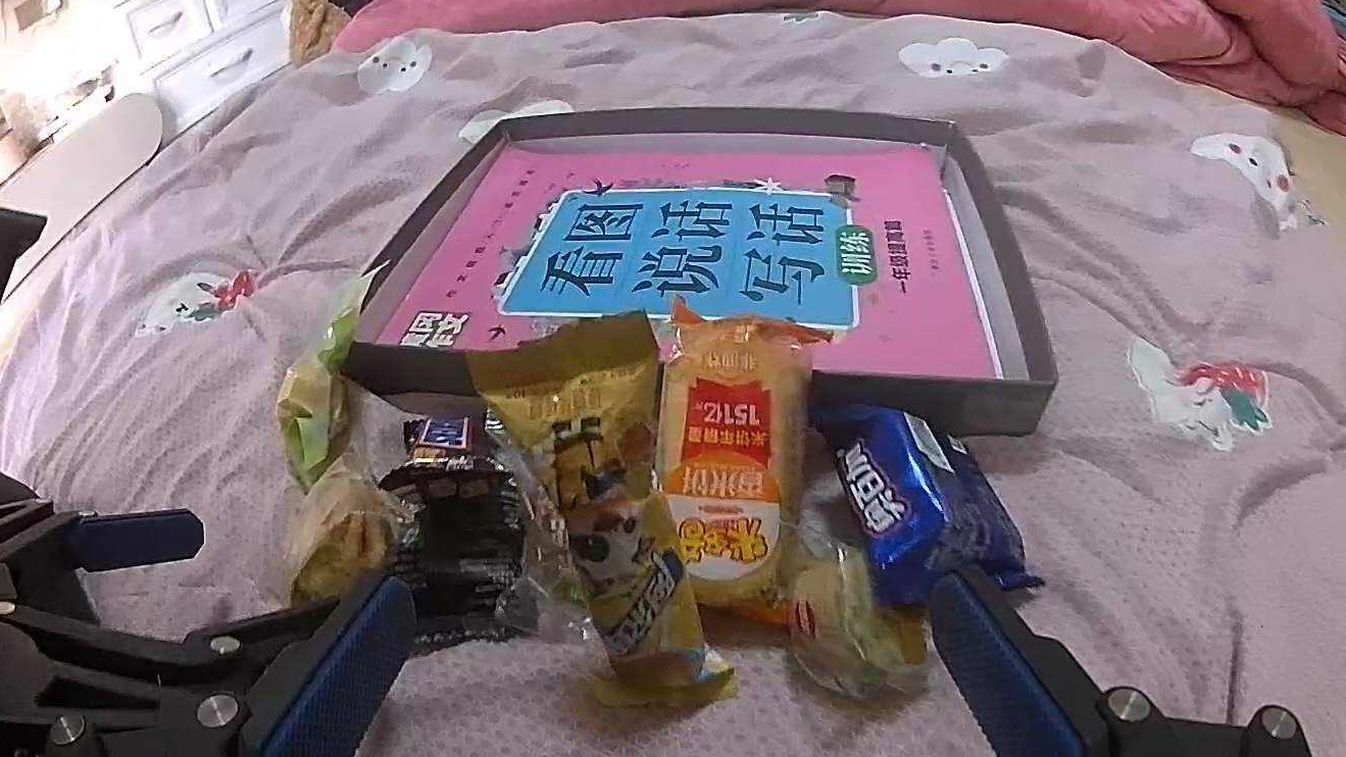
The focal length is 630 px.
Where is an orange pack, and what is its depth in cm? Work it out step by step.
Pixel: (736, 465)
Opposite edges: (722, 608), (738, 323)
Apparent span = sqrt((738 - 722)^2 + (608 - 323)^2) = 285 px
Real span: about 8.4 cm
Depth = focal length * real span / apparent span = 630 * 8.4 / 285 = 18.6 cm
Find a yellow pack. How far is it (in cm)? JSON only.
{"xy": [603, 496], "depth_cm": 12.6}
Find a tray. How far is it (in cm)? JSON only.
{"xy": [1011, 333], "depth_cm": 23.9}
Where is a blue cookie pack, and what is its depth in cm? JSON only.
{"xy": [909, 496], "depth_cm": 16.1}
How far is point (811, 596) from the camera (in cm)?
15.9
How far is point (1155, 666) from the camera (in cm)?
13.9
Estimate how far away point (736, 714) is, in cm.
16.0
